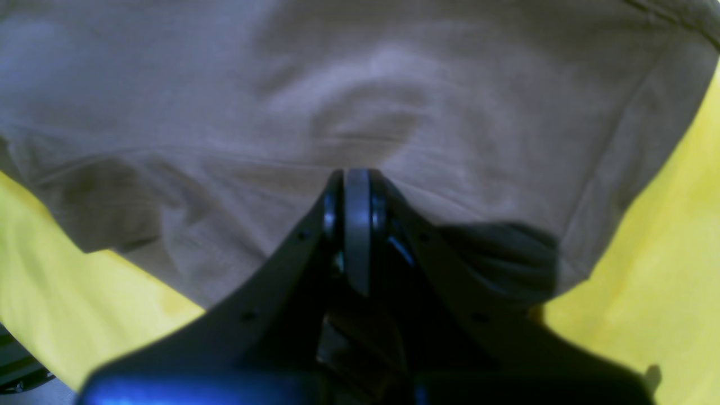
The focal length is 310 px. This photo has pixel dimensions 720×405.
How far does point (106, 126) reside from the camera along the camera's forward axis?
14.7 cm

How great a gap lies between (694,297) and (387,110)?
0.140 metres

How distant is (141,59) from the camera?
14.3cm

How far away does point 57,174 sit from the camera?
148 mm

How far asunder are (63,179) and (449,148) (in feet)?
0.602

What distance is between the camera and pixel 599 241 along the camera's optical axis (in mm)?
120

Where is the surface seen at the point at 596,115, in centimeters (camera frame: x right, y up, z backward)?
(8.9, 3.3, -11.5)

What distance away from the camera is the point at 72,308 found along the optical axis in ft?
0.522

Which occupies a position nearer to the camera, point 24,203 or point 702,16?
point 702,16

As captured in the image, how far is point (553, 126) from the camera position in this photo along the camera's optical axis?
0.118 meters

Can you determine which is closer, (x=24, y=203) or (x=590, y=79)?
(x=590, y=79)

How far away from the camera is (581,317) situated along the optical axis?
4.86 inches

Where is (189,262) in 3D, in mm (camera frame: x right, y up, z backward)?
(-80, -28, -144)

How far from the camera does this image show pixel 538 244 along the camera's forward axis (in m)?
0.120

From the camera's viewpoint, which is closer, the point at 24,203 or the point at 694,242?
the point at 694,242

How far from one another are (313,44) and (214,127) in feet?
0.188

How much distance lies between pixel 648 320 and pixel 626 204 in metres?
0.047

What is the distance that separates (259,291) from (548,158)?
11.3cm

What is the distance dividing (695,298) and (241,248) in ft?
0.609

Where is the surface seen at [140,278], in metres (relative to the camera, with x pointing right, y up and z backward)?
(-0.108, -0.037, -0.151)

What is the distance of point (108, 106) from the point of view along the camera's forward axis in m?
0.147
